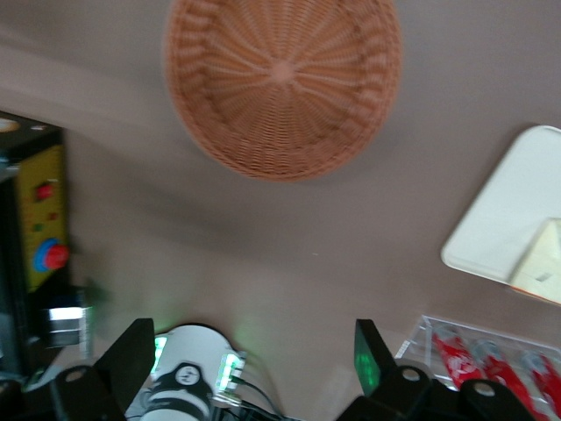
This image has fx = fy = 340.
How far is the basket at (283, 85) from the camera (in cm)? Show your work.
Physical size ≈ 28.7 cm
Edge pixels: (170, 90), (395, 90)
Size in pixels = 395 - 170 = 225 px
Distance from the camera = focal length * physical size / size in pixels = 340 * 28.7 / 225 = 43.4 cm
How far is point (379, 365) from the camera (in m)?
0.113
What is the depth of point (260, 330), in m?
0.716
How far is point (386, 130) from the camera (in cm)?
50.6
